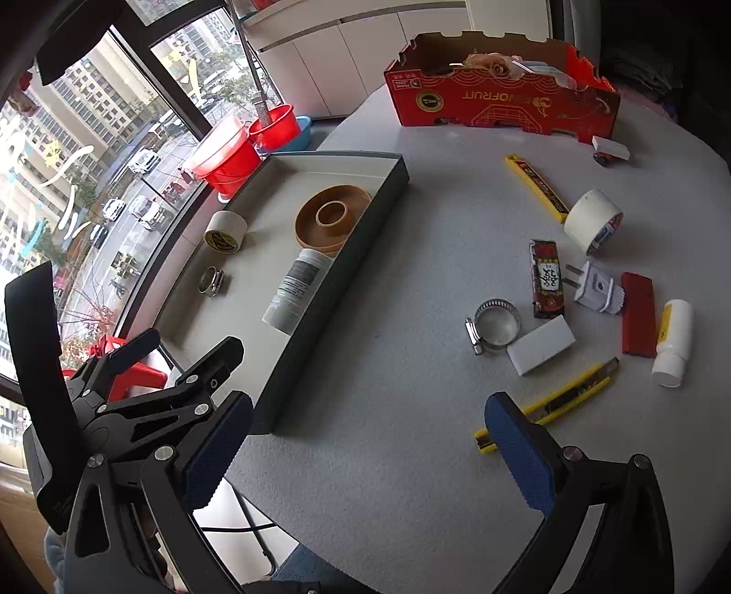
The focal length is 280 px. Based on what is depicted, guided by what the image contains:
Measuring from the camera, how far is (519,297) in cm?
19.3

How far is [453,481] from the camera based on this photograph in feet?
0.521

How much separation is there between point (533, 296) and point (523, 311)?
0.046ft

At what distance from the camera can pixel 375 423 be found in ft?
0.629

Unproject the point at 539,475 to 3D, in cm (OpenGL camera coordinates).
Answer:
(5.1, -4.8, -6.2)

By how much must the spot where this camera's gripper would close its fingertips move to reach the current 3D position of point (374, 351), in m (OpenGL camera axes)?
(0.004, 0.007, -0.084)

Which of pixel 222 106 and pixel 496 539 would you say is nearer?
pixel 496 539

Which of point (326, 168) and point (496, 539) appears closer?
point (496, 539)

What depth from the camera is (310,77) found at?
1062 millimetres

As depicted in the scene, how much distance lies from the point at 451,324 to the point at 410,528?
15.3 centimetres

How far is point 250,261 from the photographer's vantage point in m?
0.292

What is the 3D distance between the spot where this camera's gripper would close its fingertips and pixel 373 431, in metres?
0.078

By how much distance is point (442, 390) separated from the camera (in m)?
0.187

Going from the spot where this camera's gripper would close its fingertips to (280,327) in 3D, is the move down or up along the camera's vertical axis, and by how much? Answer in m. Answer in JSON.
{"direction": "up", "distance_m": 0.026}

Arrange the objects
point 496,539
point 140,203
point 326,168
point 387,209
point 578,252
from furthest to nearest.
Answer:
point 140,203, point 326,168, point 387,209, point 578,252, point 496,539

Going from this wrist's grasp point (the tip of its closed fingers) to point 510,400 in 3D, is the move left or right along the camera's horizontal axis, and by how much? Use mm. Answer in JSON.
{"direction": "right", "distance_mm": 54}

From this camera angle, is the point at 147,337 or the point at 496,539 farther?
the point at 147,337

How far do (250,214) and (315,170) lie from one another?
4.06 inches

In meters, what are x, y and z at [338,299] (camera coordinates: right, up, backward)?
(-0.025, 0.011, -0.234)

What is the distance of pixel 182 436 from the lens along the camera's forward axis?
0.296 ft

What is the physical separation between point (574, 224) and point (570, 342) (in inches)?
3.57

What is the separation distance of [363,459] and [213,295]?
9.51 inches

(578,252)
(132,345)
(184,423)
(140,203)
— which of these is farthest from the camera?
(140,203)

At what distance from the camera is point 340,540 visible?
6.30 inches

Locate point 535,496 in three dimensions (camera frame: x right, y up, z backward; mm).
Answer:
(51, -56, -61)

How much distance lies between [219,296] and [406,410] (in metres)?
0.236

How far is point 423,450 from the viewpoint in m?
0.174
